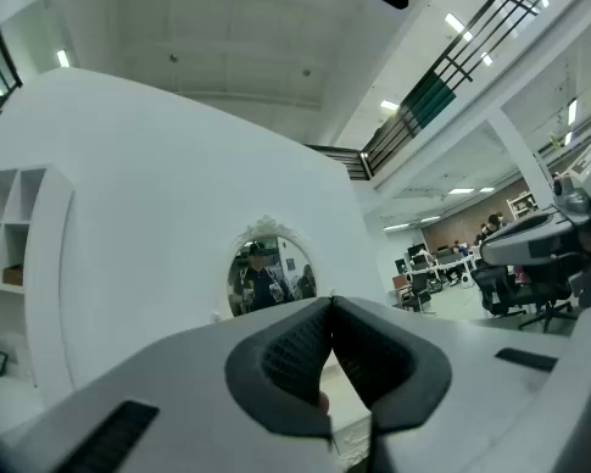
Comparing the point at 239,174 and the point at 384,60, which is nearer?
the point at 239,174

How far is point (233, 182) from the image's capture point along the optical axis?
1.10 metres

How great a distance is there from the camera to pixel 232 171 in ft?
3.65

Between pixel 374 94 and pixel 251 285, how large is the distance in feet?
10.29

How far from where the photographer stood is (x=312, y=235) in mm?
1162

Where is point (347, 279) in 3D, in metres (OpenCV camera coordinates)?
(0.329, 0.286, 1.154)

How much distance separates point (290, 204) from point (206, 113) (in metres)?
0.95

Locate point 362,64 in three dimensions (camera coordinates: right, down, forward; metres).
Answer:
(0.872, -2.459, 1.814)

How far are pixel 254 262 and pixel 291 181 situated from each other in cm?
58.7

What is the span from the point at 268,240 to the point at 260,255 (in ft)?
0.32

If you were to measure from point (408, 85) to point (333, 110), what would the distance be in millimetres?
1348

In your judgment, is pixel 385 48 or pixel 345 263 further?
pixel 385 48

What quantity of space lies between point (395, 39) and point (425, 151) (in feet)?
5.72

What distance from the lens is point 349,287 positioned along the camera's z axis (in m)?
1.14

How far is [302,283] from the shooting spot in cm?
109.5

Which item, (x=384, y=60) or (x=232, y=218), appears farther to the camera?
(x=384, y=60)

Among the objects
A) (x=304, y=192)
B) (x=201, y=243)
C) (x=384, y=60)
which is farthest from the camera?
(x=384, y=60)

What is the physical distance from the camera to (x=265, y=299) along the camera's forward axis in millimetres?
1025

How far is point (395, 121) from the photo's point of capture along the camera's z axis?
256.9 centimetres

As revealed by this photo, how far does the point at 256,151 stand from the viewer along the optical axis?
119.6 cm

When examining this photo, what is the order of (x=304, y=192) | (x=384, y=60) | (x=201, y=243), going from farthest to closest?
(x=384, y=60) → (x=304, y=192) → (x=201, y=243)

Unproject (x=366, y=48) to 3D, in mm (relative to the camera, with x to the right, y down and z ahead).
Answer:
(855, -2532, 1577)

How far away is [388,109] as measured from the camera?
2.41 meters
